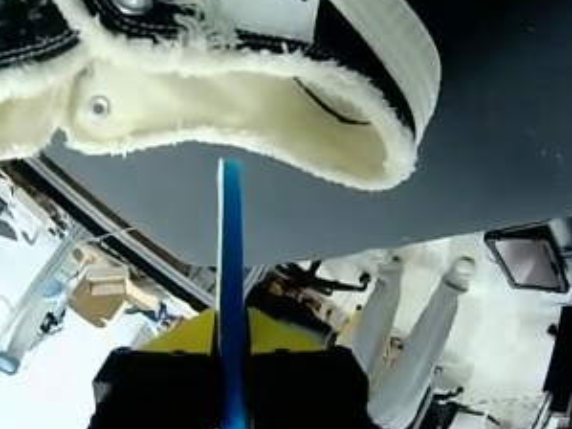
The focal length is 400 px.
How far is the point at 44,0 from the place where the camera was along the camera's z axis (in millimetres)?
83

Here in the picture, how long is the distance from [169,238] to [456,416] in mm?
4776

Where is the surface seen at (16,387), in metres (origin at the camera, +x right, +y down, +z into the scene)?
(-2.209, 1.610, 2.670)

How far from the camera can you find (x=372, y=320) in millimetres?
1783

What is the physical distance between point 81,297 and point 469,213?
1713 mm

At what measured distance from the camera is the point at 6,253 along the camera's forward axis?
2551mm

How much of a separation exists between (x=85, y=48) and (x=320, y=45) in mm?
74

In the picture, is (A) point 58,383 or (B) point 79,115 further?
(A) point 58,383

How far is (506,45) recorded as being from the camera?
13.6cm

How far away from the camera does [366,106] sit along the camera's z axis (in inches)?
5.28

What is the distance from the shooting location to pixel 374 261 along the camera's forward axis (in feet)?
6.98

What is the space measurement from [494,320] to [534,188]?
2.23 metres

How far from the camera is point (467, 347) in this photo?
2.53 meters

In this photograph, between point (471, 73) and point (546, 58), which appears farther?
point (471, 73)

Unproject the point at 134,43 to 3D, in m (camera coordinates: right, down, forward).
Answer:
(-0.036, -0.041, 0.085)

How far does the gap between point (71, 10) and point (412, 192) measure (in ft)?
0.70

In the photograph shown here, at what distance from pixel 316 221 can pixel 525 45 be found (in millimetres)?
227

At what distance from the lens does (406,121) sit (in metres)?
0.15

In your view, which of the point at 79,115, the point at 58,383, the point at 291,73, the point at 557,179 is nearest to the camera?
the point at 291,73

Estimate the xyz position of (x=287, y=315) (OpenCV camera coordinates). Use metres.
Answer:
(0.021, 0.554, 2.176)

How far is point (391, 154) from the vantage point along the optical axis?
0.16m

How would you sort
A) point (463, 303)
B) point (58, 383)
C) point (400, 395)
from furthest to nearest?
point (58, 383), point (463, 303), point (400, 395)

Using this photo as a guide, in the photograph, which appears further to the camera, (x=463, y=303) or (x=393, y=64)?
(x=463, y=303)
